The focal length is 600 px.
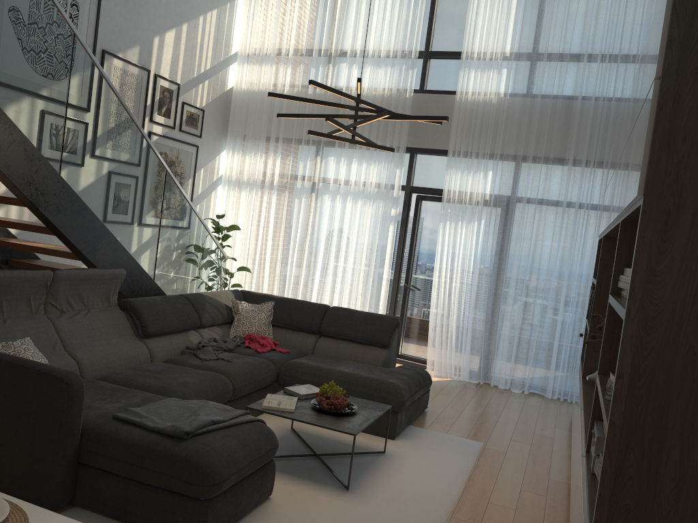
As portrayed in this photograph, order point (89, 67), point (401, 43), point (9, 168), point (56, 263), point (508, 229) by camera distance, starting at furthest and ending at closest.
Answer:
point (401, 43) → point (508, 229) → point (56, 263) → point (89, 67) → point (9, 168)

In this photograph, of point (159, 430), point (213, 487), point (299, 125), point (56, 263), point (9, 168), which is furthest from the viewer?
point (299, 125)

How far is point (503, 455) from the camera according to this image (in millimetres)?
4329

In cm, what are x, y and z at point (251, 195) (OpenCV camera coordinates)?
(-119, -81, 738)

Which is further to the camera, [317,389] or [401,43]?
[401,43]

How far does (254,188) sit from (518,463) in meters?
4.59

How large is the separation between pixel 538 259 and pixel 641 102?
12.7 feet

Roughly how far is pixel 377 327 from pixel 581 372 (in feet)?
5.85

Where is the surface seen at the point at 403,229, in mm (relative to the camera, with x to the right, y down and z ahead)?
(625, -366, 6974)

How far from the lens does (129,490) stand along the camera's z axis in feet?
8.89

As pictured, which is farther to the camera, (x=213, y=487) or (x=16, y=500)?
(x=213, y=487)

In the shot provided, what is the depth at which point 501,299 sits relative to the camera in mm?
6344

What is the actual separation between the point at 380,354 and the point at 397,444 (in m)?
0.96

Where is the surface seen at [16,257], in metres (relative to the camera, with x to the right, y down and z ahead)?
(-2.76, -0.03, 5.00)

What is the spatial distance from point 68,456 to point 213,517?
726 millimetres

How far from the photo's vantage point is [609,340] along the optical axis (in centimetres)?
292

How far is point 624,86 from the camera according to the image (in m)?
5.96

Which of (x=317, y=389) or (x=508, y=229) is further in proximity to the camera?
(x=508, y=229)

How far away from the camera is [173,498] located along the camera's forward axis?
8.64 feet

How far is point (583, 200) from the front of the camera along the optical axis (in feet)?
20.0

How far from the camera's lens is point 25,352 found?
10.6ft

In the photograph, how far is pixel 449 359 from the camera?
6293 mm

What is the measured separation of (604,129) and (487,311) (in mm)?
2182
